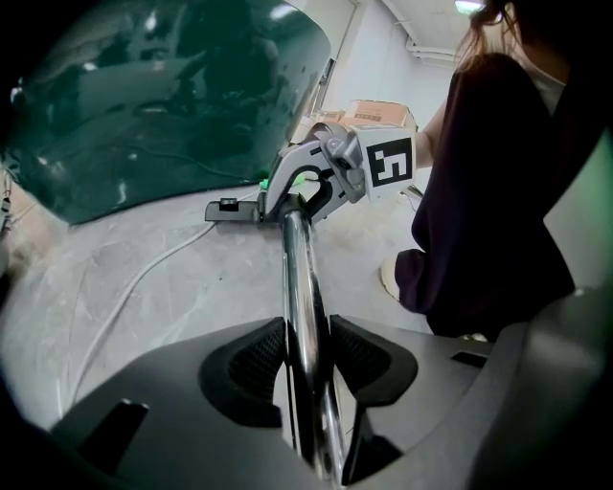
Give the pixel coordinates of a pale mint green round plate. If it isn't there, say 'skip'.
skip
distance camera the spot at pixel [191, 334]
roughly 13.1 cm
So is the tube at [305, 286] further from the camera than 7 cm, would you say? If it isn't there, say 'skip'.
yes
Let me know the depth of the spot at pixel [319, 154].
roughly 15.4 cm
